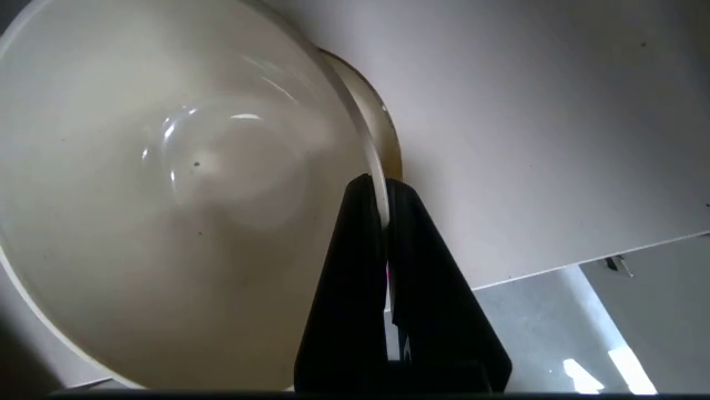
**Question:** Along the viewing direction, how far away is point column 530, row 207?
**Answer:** 178 millimeters.

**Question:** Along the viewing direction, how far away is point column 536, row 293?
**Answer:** 518 millimeters.

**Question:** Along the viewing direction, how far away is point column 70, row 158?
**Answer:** 157 millimeters.

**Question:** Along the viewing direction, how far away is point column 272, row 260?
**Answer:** 182 millimeters.

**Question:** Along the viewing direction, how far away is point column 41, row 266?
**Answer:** 149 millimeters.

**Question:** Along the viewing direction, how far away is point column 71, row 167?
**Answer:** 159 millimeters.

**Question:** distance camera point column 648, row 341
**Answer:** 344 millimeters.

